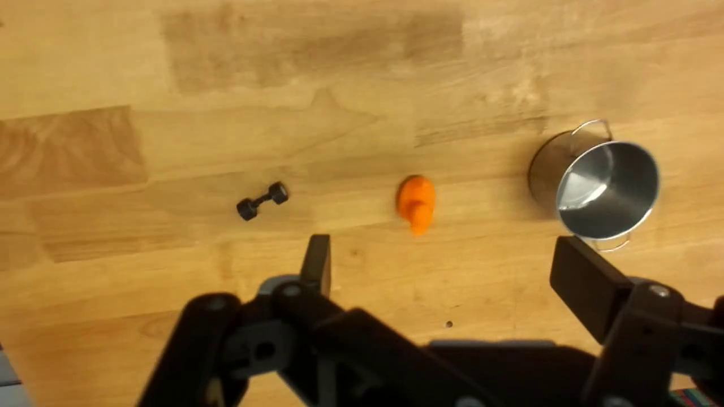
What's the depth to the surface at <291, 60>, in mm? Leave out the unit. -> 387
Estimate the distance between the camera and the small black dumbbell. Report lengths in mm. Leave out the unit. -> 432
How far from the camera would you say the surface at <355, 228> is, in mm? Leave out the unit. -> 448
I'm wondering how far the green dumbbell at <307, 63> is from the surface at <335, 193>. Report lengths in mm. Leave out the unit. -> No green dumbbell visible
